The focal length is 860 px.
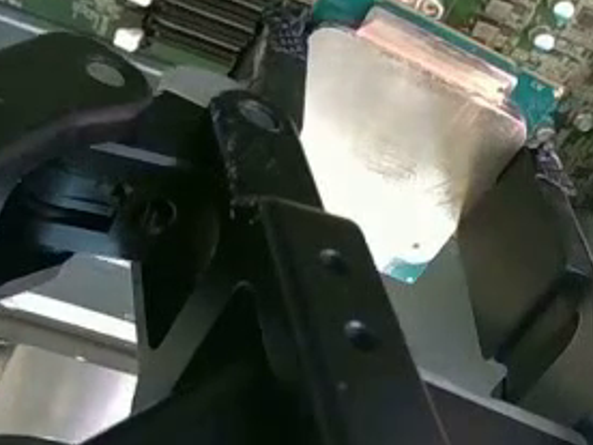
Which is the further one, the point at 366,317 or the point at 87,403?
the point at 87,403

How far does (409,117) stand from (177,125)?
46 millimetres

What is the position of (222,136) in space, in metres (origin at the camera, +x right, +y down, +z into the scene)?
(-0.009, -0.011, 0.105)

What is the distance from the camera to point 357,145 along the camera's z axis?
0.470 ft

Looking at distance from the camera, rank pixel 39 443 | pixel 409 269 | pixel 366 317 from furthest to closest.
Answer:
pixel 39 443 → pixel 409 269 → pixel 366 317

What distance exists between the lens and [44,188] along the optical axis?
10.2cm

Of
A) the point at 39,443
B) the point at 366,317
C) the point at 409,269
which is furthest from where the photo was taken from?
the point at 39,443

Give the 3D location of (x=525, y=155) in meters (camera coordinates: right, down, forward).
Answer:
(0.040, -0.012, 0.145)

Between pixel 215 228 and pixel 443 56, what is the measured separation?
5.7 cm

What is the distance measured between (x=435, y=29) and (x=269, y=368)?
0.263 ft

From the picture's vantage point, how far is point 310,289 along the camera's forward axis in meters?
0.081

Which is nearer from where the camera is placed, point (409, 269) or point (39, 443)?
point (409, 269)

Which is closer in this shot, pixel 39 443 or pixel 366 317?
pixel 366 317

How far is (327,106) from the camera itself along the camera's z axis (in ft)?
0.468

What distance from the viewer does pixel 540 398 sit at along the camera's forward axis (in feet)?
0.369

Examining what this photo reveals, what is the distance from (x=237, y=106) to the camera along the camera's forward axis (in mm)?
113

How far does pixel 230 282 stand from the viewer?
0.093 m

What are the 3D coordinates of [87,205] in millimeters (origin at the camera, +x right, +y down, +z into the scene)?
(-25, -2, 105)

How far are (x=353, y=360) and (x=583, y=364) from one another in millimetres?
45

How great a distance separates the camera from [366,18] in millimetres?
137

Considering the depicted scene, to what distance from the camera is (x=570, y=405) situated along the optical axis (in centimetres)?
10.3
